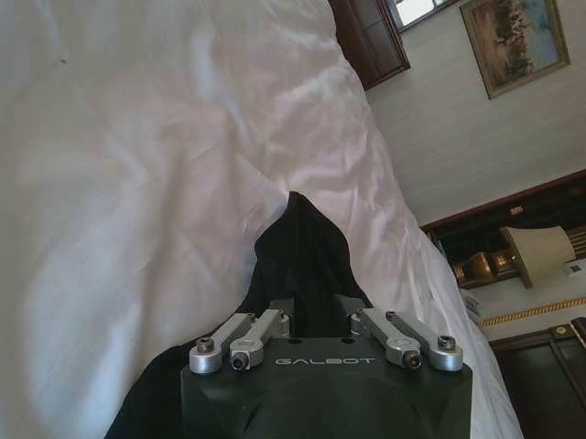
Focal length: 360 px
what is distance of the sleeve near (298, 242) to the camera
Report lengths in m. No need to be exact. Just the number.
0.3
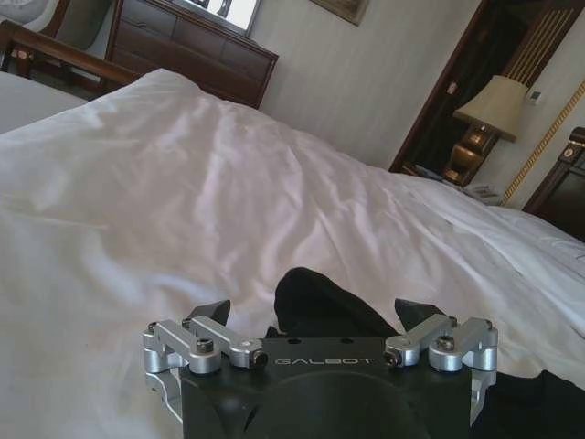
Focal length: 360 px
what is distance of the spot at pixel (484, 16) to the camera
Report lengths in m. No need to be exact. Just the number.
3.1
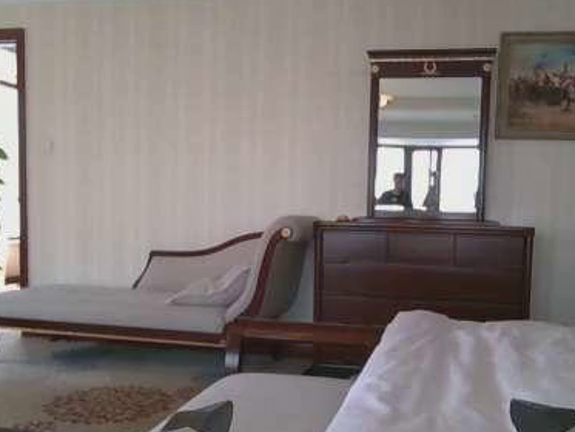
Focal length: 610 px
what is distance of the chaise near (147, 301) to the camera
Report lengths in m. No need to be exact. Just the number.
3.4
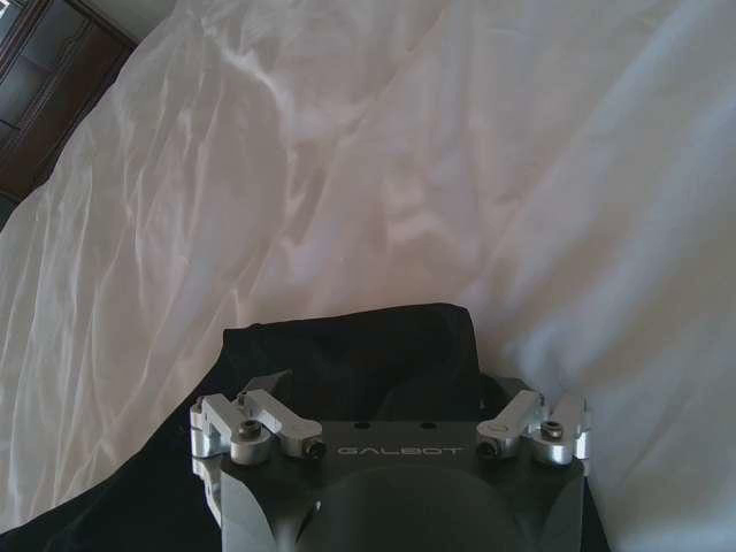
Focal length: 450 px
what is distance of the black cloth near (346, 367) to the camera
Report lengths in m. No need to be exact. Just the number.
0.3
